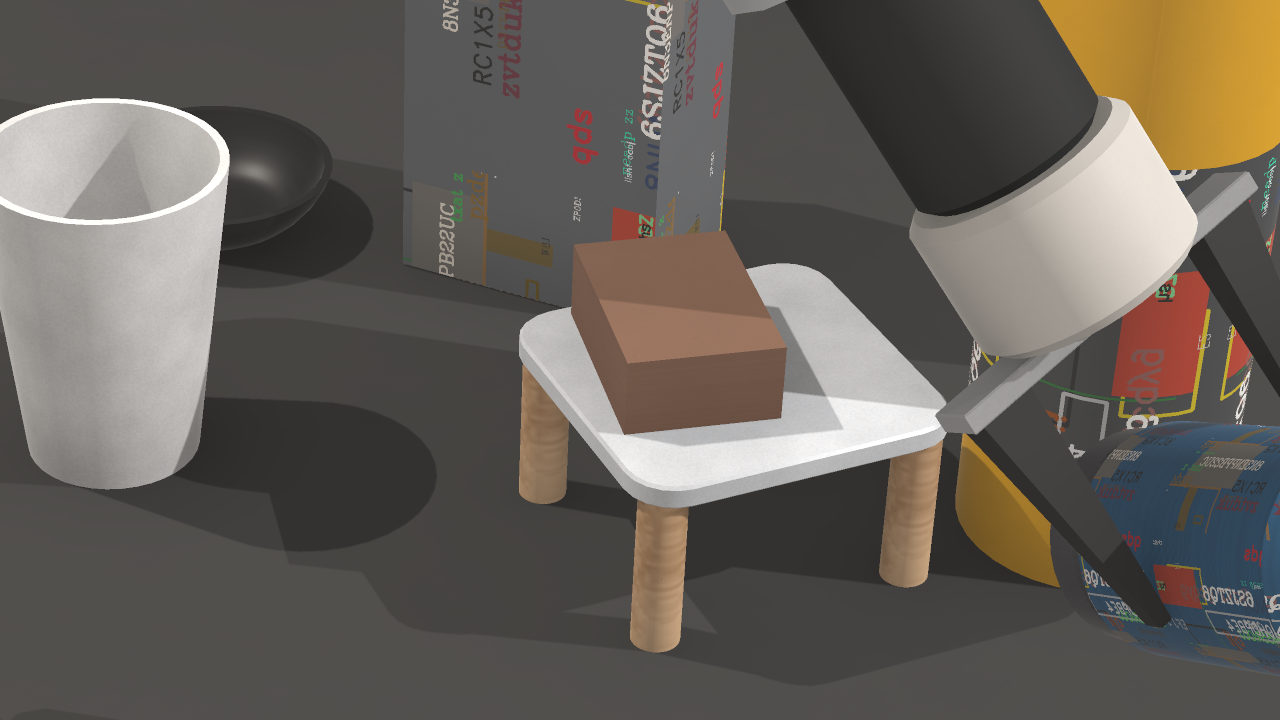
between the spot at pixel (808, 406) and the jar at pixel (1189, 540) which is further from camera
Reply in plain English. The farther one is the spot at pixel (808, 406).
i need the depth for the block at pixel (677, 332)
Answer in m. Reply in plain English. About 1.029 metres.
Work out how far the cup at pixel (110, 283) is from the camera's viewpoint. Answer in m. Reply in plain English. 1.046 metres or so.
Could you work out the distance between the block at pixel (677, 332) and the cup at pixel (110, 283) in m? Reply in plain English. Close to 0.177 metres.
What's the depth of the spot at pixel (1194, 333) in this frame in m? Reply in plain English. Approximately 1.026 metres.
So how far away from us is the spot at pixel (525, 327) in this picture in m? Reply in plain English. It's 1.076 metres away.
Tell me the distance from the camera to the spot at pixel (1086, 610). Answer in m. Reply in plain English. 0.911 metres, roughly.
